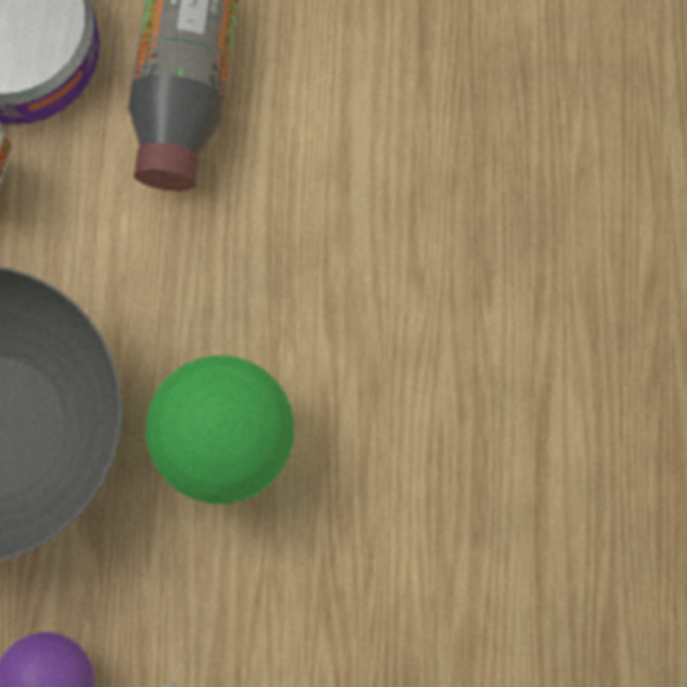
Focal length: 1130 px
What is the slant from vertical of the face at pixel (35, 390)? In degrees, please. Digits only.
90

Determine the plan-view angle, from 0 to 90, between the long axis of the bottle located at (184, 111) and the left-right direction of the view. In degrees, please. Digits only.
83

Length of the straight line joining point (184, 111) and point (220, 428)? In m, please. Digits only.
0.153

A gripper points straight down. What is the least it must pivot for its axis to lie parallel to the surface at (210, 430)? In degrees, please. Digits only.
80

